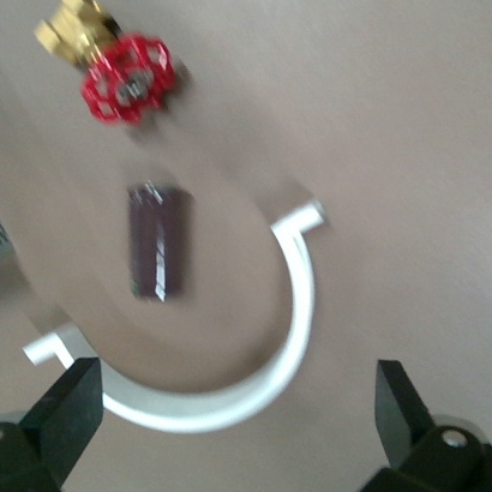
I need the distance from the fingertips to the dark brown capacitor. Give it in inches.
4.8 in
